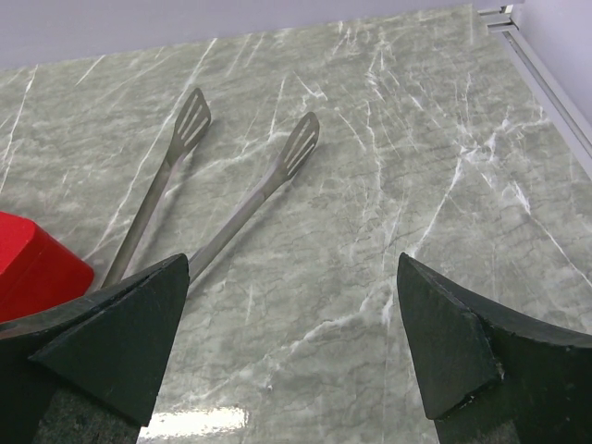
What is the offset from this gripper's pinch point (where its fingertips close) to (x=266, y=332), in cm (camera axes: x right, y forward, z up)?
(-1.9, 9.5, -5.7)

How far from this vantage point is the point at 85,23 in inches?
17.49

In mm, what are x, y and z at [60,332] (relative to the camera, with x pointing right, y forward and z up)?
(-51, 76, -24)

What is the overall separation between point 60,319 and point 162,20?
0.47m

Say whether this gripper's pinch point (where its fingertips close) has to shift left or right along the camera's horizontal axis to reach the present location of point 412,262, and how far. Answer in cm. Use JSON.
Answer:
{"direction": "right", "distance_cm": 4.5}

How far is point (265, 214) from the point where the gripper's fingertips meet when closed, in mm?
154

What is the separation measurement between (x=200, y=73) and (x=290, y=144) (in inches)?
7.17

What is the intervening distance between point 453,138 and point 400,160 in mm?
55

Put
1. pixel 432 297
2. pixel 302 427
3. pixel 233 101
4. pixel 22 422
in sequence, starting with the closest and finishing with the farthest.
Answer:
pixel 22 422 < pixel 432 297 < pixel 302 427 < pixel 233 101

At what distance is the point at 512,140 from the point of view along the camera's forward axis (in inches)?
12.51

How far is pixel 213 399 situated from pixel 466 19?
0.48 metres

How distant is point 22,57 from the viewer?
0.47 meters

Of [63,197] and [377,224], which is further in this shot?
[63,197]

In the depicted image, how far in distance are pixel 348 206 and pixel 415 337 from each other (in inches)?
7.08

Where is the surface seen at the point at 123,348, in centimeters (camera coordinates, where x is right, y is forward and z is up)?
(-4.9, 9.9, -3.5)

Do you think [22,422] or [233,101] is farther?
[233,101]

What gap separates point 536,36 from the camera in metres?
0.42

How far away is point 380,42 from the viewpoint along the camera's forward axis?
42.2cm

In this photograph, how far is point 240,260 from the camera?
0.911 feet

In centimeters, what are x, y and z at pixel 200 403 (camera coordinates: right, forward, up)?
(-6.4, 22.3, -11.3)

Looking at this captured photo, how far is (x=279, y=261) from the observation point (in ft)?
0.90

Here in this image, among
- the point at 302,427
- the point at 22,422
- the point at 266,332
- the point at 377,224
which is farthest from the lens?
the point at 377,224

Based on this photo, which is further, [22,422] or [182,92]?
[182,92]

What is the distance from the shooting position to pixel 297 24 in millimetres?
460

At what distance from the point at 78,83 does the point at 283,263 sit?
1.214 feet

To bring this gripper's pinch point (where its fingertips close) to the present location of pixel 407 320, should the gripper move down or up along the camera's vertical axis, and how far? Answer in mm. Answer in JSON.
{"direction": "down", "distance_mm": 18}

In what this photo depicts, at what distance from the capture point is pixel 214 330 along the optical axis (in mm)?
248
